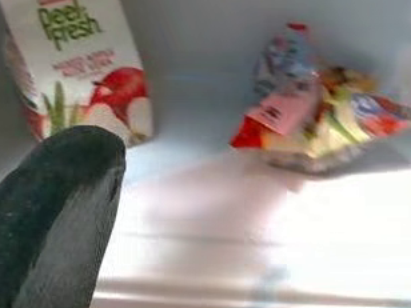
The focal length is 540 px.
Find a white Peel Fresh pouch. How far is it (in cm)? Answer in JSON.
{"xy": [72, 48], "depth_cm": 30.9}
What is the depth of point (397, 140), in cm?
36.6
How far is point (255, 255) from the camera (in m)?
0.276
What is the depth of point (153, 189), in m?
0.312
